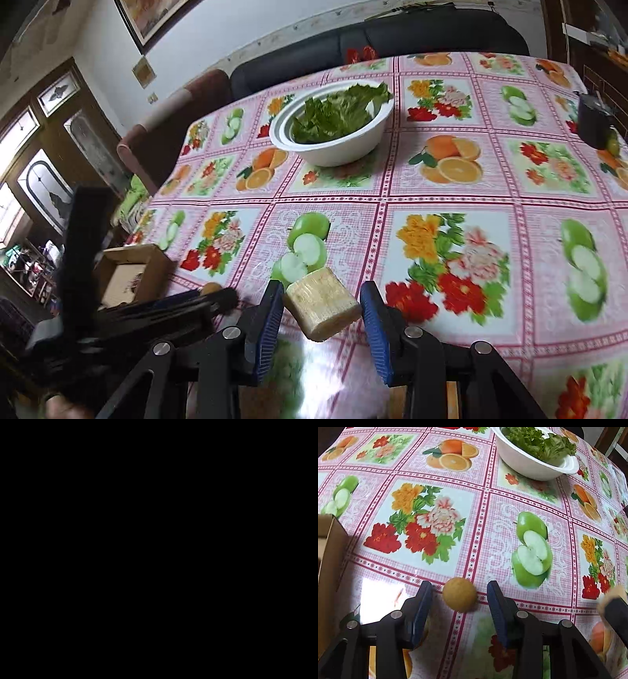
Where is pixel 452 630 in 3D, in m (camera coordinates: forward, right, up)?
(0.115, -0.015, -0.064)

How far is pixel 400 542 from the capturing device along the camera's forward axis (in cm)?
13.5

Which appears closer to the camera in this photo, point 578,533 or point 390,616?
point 390,616

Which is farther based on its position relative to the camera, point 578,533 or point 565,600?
point 578,533

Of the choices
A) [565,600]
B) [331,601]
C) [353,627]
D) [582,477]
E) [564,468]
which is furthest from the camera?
[582,477]

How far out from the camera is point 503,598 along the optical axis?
0.097 m

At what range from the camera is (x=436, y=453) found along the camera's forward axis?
0.191 m

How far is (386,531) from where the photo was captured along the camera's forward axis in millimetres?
136

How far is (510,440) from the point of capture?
0.544 feet

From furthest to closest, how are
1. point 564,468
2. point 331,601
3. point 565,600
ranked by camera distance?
point 564,468
point 565,600
point 331,601

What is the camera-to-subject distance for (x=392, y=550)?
131 mm

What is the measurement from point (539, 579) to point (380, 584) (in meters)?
0.150

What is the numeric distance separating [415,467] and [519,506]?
0.470 ft

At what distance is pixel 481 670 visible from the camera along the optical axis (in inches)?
4.11

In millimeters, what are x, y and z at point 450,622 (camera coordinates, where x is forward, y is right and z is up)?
(117, -18, -57)

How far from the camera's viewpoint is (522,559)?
15.0 cm

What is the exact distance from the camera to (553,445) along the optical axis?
159mm

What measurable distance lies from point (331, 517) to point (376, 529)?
5.1 cm

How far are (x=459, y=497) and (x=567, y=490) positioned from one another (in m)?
0.191

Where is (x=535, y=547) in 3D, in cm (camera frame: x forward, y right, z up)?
(15.7, 6.8, 0.5)

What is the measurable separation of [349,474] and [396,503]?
0.371 feet

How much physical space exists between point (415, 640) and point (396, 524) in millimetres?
115

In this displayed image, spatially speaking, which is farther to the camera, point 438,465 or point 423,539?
point 438,465
